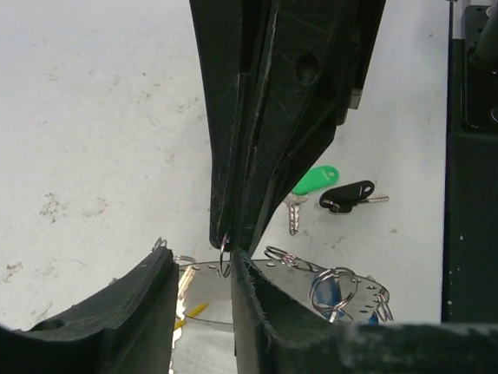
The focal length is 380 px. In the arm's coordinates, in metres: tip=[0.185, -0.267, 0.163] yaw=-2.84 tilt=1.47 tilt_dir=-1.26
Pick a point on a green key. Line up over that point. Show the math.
Green key: pixel (322, 177)
Spot straight below the gripper: (233, 350)
Gap right in the image ≈ 0.085 m
Gap up in the image ≈ 0.149 m
Image right, in the arm's axes = (cos(yaw), sin(yaw)) = (cos(-2.84), sin(-2.84)) = (-0.955, -0.297)
Image up, in the arm's axes = (-sin(yaw), cos(yaw)) = (0.297, -0.955)
Move = gap right × image right + gap up × image up = 0.085 × (-0.955, -0.297) + 0.149 × (0.297, -0.955) = (-0.037, -0.168) m
New position = tip + move = (0.185, -0.267) + (-0.037, -0.168) = (0.148, -0.435) m
Length of the move = √((-0.037)² + (-0.168)²) = 0.172 m
Lined up already (within 0.02 m)? 0.172 ≥ 0.02, so no
